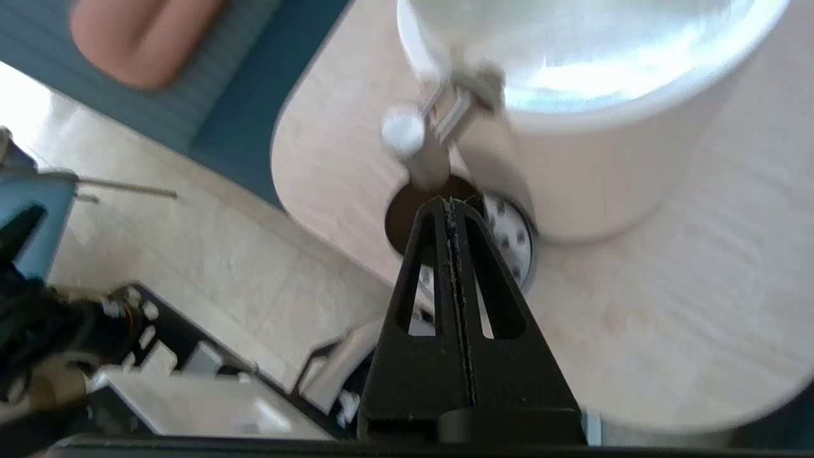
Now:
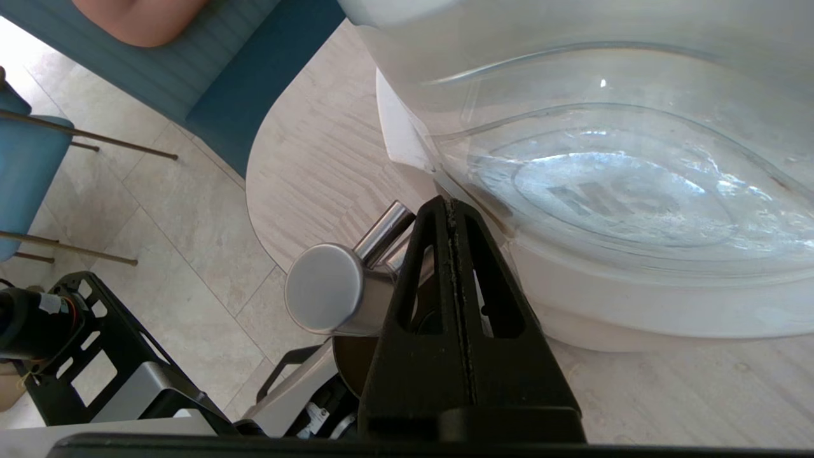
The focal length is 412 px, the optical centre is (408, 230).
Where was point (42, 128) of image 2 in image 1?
[48, 182]
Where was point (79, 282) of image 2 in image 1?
[128, 290]
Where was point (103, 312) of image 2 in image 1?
[155, 313]
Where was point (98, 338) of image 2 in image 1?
[155, 335]
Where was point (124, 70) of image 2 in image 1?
[130, 110]
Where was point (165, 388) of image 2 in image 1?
[223, 366]
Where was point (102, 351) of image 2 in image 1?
[159, 341]
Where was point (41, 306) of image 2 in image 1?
[104, 312]
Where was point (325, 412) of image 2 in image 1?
[357, 398]
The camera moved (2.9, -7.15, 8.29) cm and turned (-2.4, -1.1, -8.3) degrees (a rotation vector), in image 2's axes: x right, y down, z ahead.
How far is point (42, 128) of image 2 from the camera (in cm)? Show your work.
Same point in image 1: (48, 182)
Lens distortion: small
Corrected for the turn = (48, 182) rotated by (2.4, 1.1, 8.3) degrees = (71, 115)
Disparity in x = 71 − 42 = 29 px
Pixels from centre = 71 − 408 = -337 px
Depth = (focal length × move right − pixels from centre × move ahead) ÷ disparity = (412 × 2.9 − (-337) × 8.29) ÷ 29 = (1194.8 − (-2793.73)) ÷ 29 = 3988.53 ÷ 29 = 137.5 cm
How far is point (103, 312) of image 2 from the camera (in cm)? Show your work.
Same point in image 1: (155, 313)
Lens distortion: small
Corrected for the turn = (155, 313) rotated by (2.4, 1.1, 8.3) degrees = (159, 258)
Disparity in x = 159 − 103 = 56 px
Pixels from centre = 159 − 408 = -249 px
Depth = (focal length × move right − pixels from centre × move ahead) ÷ disparity = (412 × 2.9 − (-249) × 8.29) ÷ 56 = (1194.8 − (-2064.21)) ÷ 56 = 3259.01 ÷ 56 = 58.2 cm
